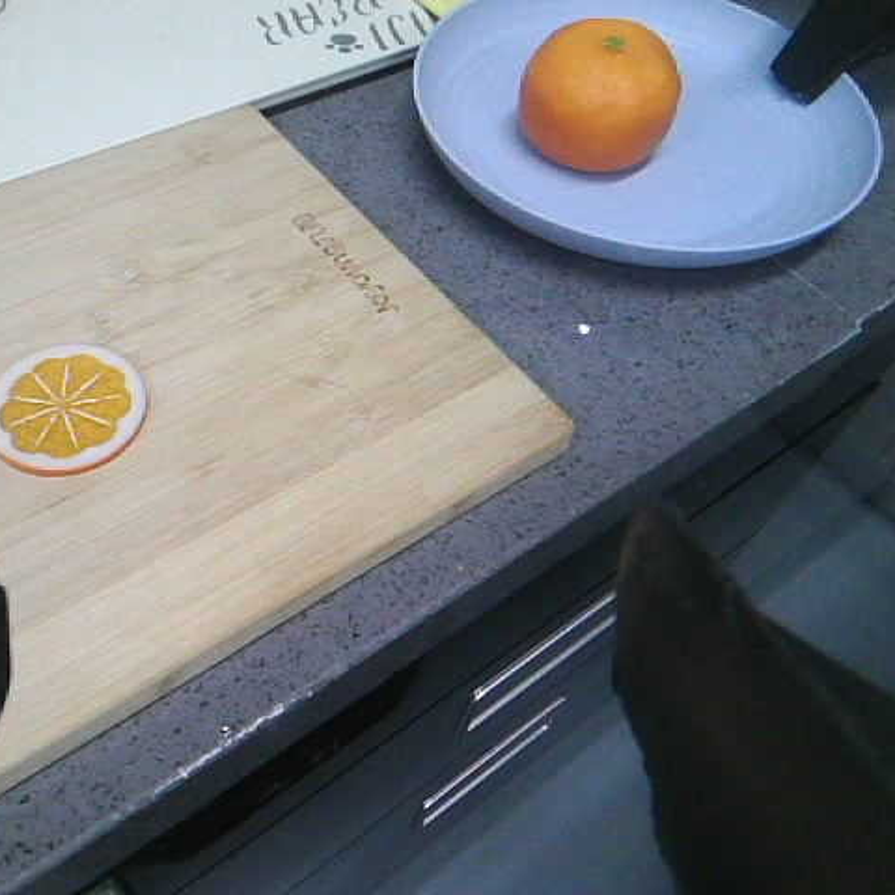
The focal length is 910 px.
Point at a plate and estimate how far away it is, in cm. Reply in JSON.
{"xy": [754, 172], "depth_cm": 45.2}
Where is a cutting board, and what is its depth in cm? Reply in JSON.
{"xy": [330, 411], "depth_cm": 34.4}
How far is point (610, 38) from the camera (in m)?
0.42
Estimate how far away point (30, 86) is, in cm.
48.0
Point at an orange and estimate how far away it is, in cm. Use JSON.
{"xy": [601, 84], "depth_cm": 41.6}
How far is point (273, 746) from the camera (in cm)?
29.7
